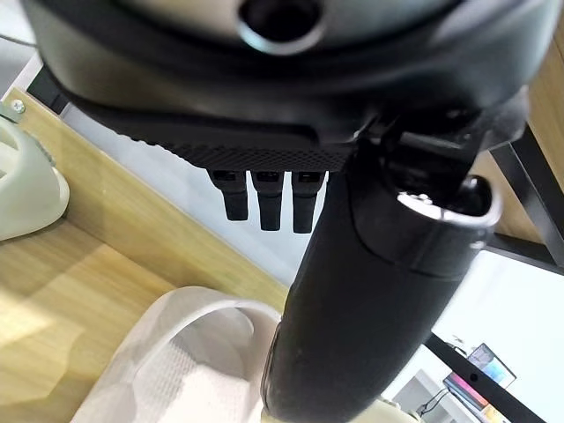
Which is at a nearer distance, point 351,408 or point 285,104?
point 285,104

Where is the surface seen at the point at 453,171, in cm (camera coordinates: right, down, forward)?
(3.2, -1.0, 5.5)

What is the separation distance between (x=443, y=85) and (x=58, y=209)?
0.325 metres

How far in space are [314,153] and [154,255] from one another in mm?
314

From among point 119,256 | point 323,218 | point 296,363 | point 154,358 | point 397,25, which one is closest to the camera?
point 397,25

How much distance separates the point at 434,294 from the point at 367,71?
1.96 inches

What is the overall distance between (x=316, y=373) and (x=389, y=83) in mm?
83

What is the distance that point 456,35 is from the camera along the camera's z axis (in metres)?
0.040

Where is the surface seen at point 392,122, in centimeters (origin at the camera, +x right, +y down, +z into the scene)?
(2.0, -2.0, 5.5)

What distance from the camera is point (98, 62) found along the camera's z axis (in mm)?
46

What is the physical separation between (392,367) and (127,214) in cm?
32.0

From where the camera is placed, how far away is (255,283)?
37.1 centimetres

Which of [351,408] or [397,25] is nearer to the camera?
[397,25]

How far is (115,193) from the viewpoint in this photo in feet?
0.975

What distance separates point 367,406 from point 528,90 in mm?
286

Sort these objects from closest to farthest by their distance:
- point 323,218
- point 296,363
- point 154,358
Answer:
point 323,218, point 296,363, point 154,358

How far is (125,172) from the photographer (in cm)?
29.6

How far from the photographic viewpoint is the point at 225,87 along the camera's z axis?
4.8 cm

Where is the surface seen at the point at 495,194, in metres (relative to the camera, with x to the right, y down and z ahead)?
(0.043, -0.006, 0.058)

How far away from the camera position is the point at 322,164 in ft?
0.232

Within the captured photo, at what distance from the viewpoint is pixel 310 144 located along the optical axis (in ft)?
0.198

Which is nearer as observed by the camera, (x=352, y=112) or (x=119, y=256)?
(x=352, y=112)

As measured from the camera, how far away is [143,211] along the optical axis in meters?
0.310
